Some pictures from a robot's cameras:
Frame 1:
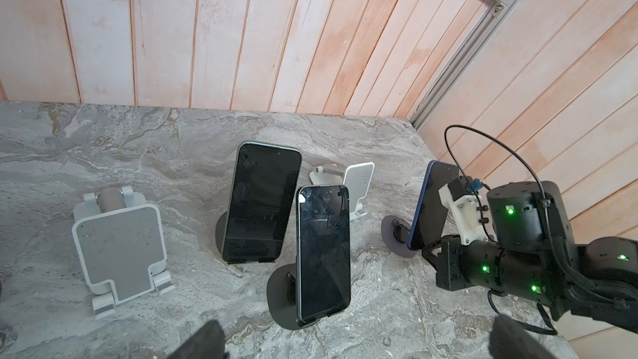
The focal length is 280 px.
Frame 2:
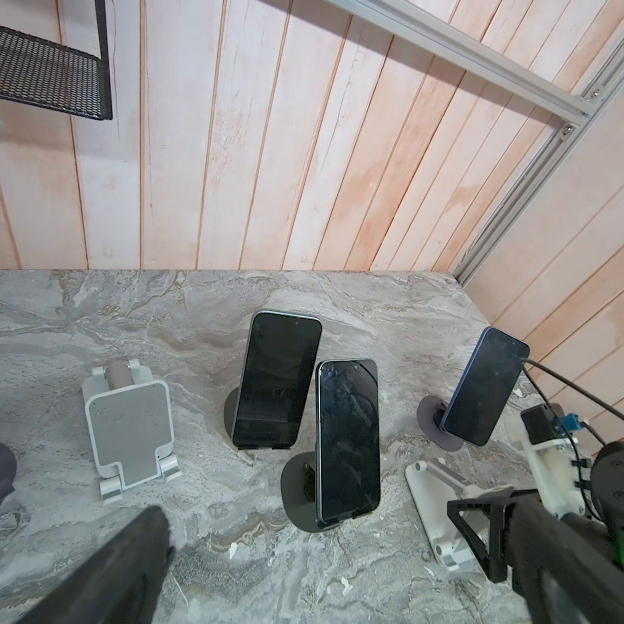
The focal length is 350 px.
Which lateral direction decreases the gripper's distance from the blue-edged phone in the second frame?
right
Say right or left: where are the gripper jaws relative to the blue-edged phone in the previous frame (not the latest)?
left
